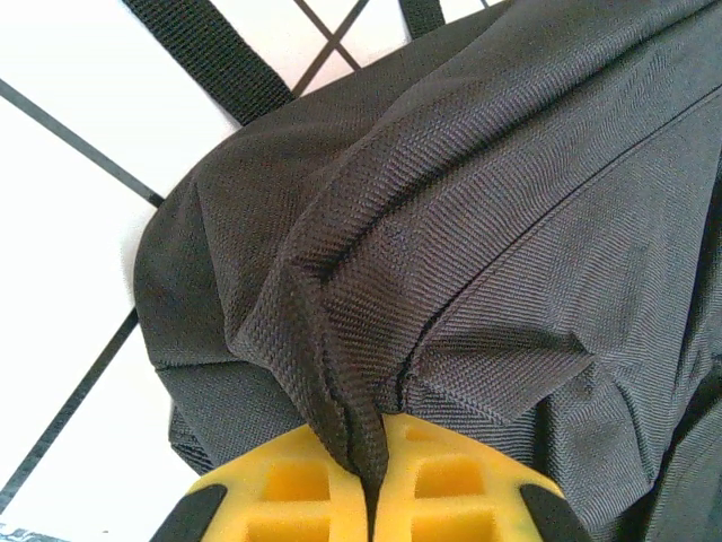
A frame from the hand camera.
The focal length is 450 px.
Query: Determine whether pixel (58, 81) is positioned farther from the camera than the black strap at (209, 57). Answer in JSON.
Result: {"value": false}
